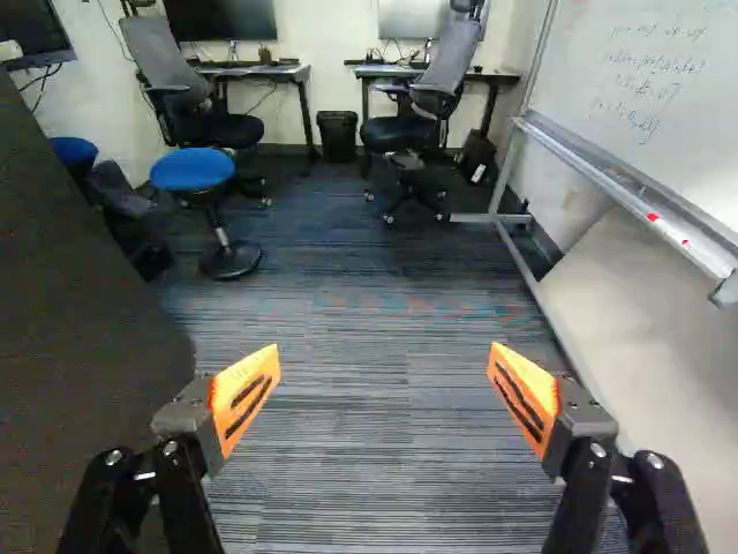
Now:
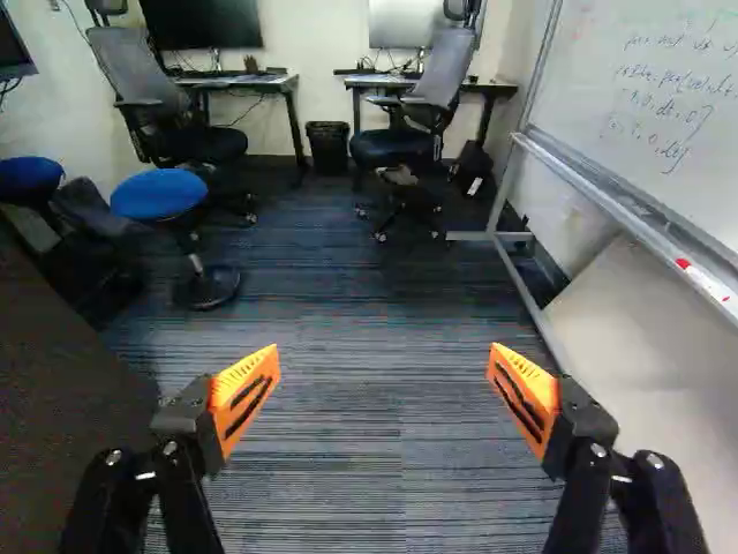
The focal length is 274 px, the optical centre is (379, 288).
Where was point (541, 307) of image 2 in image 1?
[538, 280]
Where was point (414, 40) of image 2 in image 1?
[422, 32]
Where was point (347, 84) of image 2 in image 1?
[357, 74]
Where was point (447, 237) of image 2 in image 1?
[451, 219]
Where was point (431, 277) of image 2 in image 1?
[436, 254]
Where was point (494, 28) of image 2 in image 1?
[498, 21]
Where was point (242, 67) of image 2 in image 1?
[257, 58]
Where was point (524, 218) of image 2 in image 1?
[524, 202]
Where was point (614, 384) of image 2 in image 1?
[600, 340]
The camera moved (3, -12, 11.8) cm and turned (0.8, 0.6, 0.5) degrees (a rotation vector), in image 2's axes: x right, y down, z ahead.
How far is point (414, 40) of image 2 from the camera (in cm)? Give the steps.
Same point in image 1: (422, 32)
Lens distortion: small
With the camera's turn undone = (422, 32) rotated by (-0.8, -0.6, -0.5) degrees = (416, 39)
Parallax in x = 416 − 414 = 2 px, too small to triangulate
Estimated depth ≈ 199.9 cm
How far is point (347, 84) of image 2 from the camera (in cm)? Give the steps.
Same point in image 1: (357, 74)
Lens distortion: small
With the camera's turn undone = (357, 74) rotated by (-0.8, -0.6, -0.5) degrees = (353, 80)
Parallax in x = 353 − 347 = 6 px, too small to triangulate
Estimated depth ≈ 186.3 cm
